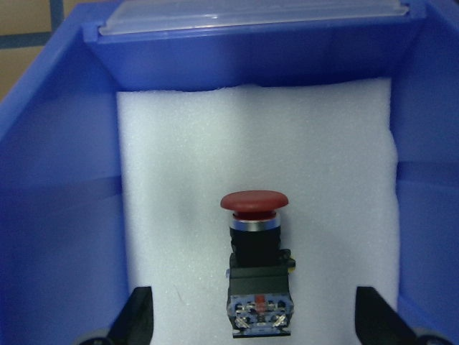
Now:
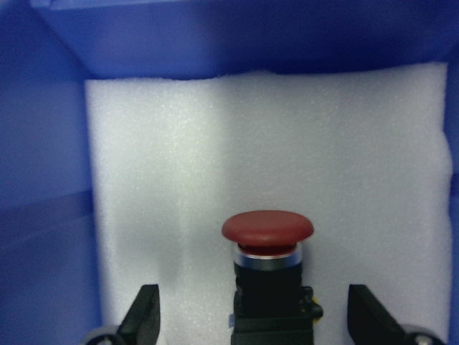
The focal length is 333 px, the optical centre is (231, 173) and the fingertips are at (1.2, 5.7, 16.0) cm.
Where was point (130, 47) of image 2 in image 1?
[152, 68]
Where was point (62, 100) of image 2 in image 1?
[102, 108]
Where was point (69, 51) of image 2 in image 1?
[106, 71]
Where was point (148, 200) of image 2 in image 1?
[164, 183]
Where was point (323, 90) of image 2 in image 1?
[297, 99]
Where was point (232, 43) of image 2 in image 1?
[230, 64]
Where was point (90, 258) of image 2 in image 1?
[119, 228]
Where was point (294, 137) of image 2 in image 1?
[276, 135]
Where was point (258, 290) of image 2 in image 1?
[247, 246]
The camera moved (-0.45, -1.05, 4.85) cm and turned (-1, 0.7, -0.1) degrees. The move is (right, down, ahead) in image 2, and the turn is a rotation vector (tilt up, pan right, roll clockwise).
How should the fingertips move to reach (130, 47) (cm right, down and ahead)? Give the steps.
Same point in image 1: (152, 68)
Lens distortion: small
With the camera's turn undone = (152, 68) rotated by (1, -0.7, 0.1) degrees = (147, 61)
Shift in x = 147 - 130 = 17 px
Pixels from centre = 147 - 231 = -84 px
Depth = (focal length * move right - pixels from centre * move ahead) / shift = (333 * (-0.45) - (-84) * 4.85) / 17 = (-149.85 - (-407.4)) / 17 = 257.55 / 17 = 15.2 cm
Right of the camera = (x - centre x) * depth / focal length = (130 - 231) * 15.2 / 333 = -4.6 cm
Down from the camera = (y - centre y) * depth / focal length = (47 - 173) * 15.2 / 333 = -5.8 cm
From the fingertips = (right, down, depth) - fingertips = (-4.6, -5.8, 15.2) - (1.2, 5.7, 16.0) = (-5.8, -11.5, -0.8) cm
Between the fingers? no
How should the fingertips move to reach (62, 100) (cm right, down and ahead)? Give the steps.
Same point in image 1: (102, 108)
Lens distortion: small
With the camera's turn undone = (102, 108) rotated by (1, -0.7, 0.1) degrees = (97, 101)
Shift in x = 97 - 62 = 35 px
Pixels from centre = 97 - 231 = -134 px
Depth = (focal length * move right - pixels from centre * move ahead) / shift = (333 * (-0.45) - (-134) * 4.85) / 35 = (-149.85 - (-649.9)) / 35 = 500.05 / 35 = 14.3 cm
Right of the camera = (x - centre x) * depth / focal length = (62 - 231) * 14.3 / 333 = -7.3 cm
Down from the camera = (y - centre y) * depth / focal length = (100 - 173) * 14.3 / 333 = -3.1 cm
From the fingertips = (right, down, depth) - fingertips = (-7.3, -3.1, 14.3) - (1.2, 5.7, 16.0) = (-8.5, -8.8, -1.7) cm
Between the fingers? no
